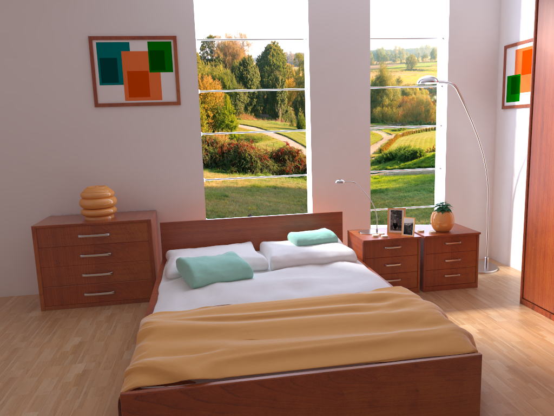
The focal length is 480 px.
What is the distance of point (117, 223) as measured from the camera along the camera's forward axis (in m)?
3.42

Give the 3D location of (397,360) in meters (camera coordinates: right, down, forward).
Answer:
(0.49, 0.61, 1.93)

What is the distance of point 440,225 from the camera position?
3.55 m

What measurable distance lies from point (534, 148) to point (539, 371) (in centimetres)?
140

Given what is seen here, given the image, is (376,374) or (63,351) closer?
(376,374)

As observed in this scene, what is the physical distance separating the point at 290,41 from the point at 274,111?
850 mm

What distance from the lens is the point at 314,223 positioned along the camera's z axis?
12.5 ft

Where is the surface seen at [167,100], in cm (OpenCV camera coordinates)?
(-85, -84, 373)

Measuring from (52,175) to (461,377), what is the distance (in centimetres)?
317

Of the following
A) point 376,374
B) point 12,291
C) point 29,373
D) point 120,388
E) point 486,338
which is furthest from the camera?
point 12,291

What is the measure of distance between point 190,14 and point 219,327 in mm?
2524

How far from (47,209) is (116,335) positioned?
4.34 ft

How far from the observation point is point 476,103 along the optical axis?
4132 millimetres

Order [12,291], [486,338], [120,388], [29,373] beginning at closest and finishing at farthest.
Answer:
[120,388]
[29,373]
[486,338]
[12,291]

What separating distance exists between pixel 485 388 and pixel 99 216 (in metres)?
2.71

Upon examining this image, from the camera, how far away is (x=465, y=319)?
3.05 m

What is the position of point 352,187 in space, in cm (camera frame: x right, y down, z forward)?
(64, -17, 408)

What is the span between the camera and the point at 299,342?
80.0 inches

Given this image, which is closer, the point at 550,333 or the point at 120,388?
the point at 120,388

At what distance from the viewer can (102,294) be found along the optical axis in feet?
11.4

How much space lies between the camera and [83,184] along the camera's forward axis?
147 inches

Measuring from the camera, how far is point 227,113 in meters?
5.86

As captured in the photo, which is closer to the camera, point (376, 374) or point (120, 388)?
point (376, 374)
